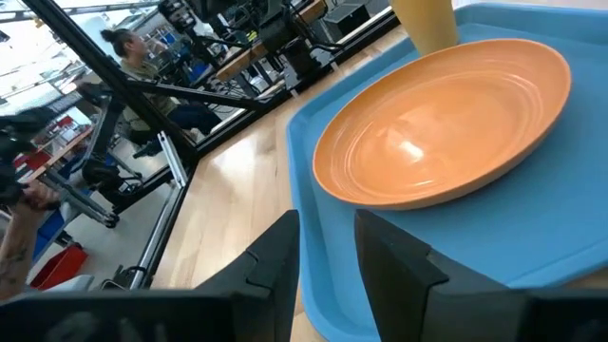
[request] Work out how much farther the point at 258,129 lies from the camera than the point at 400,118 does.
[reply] About 0.294 metres
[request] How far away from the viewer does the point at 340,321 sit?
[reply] About 0.224 metres
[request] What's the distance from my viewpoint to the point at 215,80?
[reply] About 2.062 metres
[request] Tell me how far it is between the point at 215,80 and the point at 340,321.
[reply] About 2.066 metres
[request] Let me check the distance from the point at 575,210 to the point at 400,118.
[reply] About 0.220 metres
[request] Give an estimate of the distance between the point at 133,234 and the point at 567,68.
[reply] About 3.712 metres
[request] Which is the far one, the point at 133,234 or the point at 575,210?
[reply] The point at 133,234
